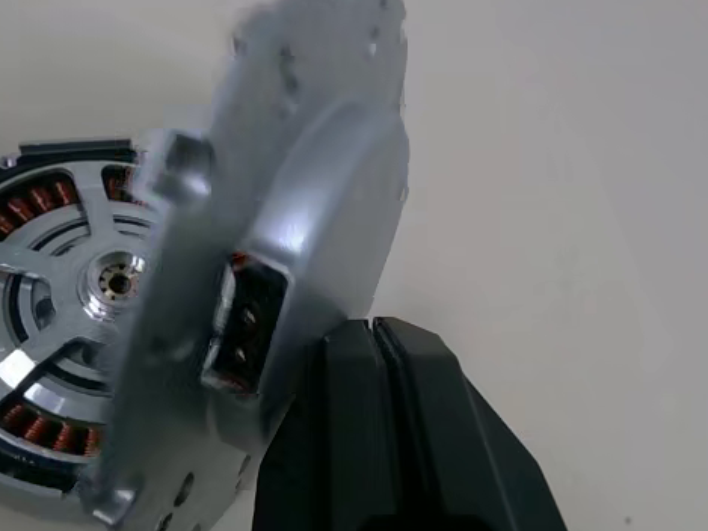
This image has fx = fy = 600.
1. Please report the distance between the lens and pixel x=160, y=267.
Somewhere near 0.066 metres.
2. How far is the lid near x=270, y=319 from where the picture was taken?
About 0.076 metres.
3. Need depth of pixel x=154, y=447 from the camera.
0.076 metres, roughly.
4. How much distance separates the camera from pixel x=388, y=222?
Looks like 0.108 metres.
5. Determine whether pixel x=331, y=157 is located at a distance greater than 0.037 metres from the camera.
Yes
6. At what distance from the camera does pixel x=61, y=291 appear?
Approximately 0.132 metres.
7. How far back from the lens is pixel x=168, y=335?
Estimated at 0.070 metres.
